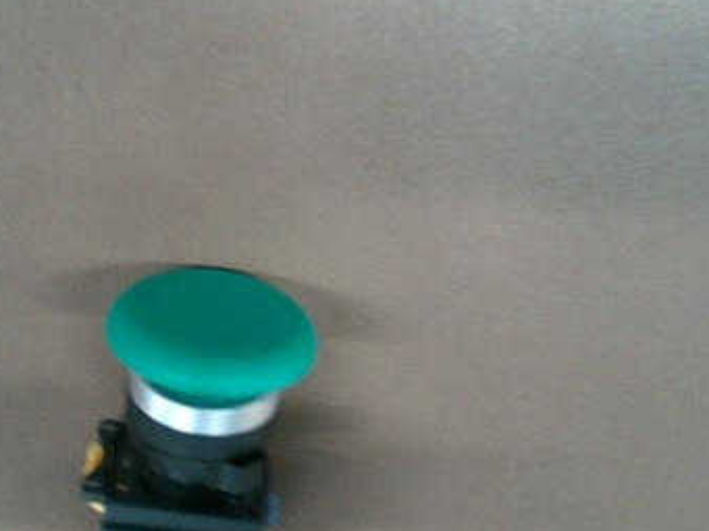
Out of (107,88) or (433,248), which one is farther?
(433,248)

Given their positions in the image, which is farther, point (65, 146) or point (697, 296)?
point (697, 296)

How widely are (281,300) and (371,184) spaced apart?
0.028 m

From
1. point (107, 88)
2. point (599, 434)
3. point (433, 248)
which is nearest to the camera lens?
point (107, 88)

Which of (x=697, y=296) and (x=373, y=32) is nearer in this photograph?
(x=373, y=32)

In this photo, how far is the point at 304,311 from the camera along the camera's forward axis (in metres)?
0.166

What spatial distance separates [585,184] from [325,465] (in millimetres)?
81

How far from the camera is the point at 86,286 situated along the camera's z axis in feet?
0.515

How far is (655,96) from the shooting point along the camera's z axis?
0.158 metres

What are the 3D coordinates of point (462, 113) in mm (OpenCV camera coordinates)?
(20, -28, 154)

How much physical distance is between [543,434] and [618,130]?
68 millimetres

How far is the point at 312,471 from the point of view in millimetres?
181

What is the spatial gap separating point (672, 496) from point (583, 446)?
2.8 centimetres

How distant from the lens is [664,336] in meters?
0.178

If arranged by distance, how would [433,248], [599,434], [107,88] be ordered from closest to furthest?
[107,88], [433,248], [599,434]

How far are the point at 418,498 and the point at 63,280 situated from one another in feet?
0.310

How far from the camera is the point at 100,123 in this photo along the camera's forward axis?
0.145 metres

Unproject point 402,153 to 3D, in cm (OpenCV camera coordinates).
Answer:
(0.9, -2.1, 15.5)

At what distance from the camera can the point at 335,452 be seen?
7.07 inches

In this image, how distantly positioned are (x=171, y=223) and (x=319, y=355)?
0.042m

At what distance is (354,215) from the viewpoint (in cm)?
15.9

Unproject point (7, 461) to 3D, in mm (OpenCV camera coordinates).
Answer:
(-77, 44, 170)

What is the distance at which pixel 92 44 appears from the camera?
140 mm
